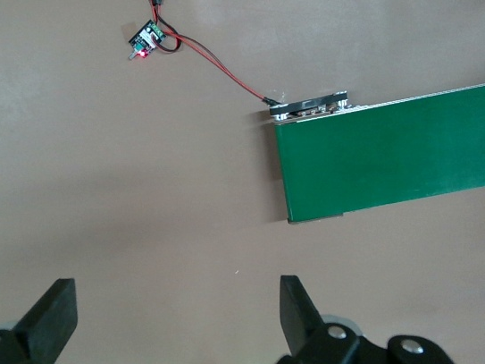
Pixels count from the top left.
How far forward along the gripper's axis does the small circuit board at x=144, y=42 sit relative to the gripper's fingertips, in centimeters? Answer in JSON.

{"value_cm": 38.9}

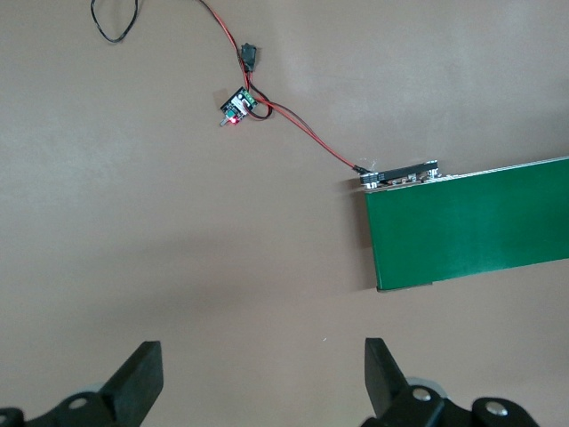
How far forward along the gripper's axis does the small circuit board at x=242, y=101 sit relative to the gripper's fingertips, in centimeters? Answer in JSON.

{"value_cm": 38.5}

